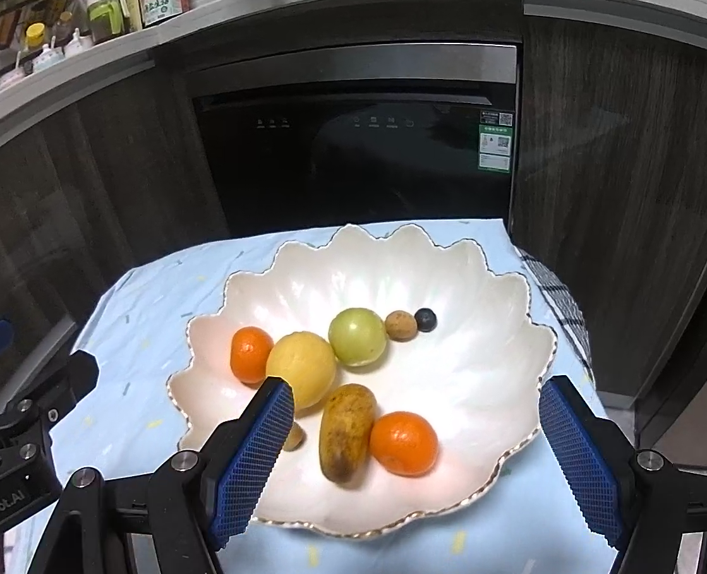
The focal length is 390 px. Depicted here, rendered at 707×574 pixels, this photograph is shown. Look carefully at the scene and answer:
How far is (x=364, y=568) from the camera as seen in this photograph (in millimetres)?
203

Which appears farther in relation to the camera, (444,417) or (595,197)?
(595,197)

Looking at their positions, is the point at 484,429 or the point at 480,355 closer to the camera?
the point at 484,429

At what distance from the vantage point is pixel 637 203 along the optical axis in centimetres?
40.0

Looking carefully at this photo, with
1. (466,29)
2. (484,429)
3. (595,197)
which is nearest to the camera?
(484,429)

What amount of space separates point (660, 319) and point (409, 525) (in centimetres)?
53.8

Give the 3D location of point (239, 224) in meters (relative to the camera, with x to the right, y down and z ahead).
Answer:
(-0.249, -0.132, 0.812)

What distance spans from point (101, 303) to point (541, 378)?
0.523 m

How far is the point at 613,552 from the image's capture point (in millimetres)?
163

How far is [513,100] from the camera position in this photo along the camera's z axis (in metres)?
0.404

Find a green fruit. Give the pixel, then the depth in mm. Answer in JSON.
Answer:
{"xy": [356, 336], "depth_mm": 300}

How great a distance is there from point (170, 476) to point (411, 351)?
0.272m

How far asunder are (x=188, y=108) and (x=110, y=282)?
0.358m

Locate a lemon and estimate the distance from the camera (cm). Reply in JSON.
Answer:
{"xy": [302, 368], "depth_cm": 27.7}

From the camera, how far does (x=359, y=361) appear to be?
0.303m

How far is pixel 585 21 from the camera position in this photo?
29.7cm

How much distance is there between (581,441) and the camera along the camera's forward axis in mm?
76

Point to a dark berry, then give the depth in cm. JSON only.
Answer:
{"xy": [426, 320], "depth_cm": 33.7}

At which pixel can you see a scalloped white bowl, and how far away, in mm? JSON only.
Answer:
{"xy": [473, 283], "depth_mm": 319}

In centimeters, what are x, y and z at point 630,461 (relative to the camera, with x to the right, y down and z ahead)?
(5.9, 4.0, 6.3)

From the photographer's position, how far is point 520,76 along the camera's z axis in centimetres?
38.2

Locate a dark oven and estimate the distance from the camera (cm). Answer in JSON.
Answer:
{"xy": [359, 144], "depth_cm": 55.2}

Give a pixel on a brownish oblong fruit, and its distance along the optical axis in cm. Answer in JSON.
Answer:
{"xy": [346, 441], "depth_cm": 22.5}
